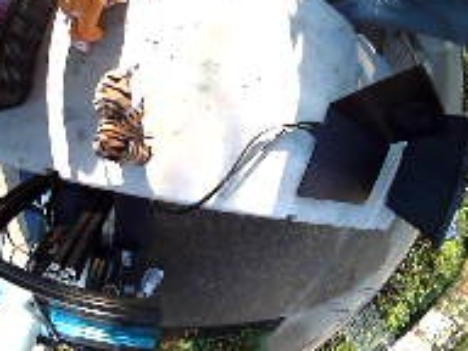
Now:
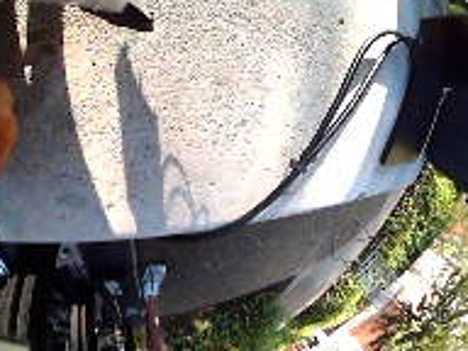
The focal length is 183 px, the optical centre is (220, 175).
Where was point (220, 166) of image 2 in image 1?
[193, 178]
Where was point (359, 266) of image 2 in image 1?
[357, 322]
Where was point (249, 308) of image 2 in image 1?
[234, 339]
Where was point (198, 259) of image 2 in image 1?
[193, 273]
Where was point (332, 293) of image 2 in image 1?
[327, 349]
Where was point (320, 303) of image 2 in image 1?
out of view
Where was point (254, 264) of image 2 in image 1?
[243, 293]
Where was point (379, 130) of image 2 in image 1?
[287, 174]
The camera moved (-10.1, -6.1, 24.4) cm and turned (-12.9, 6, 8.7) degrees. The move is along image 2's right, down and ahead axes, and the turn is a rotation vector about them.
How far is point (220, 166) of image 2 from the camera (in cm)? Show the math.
In image 1: (193, 178)
Lens distortion: small
Without the rotation = (193, 178) rotated by (12.9, -6, -8.7) degrees = (170, 142)
Disparity in x = 170 - 220 = -50 px
Pixels from centre = 170 - 220 = -50 px
Depth = (focal length * move right - pixels from centre * move ahead) / disparity = (183 * (-10.1) - (-50) * 24.4) / (-50) = (-1848.3 - (-1220)) / (-50) = -628.3 / (-50) = 12.6 cm
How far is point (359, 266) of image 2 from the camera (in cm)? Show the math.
In image 1: (357, 322)
Lens distortion: too large to triangulate
Depth by eye ~ 327.8 cm
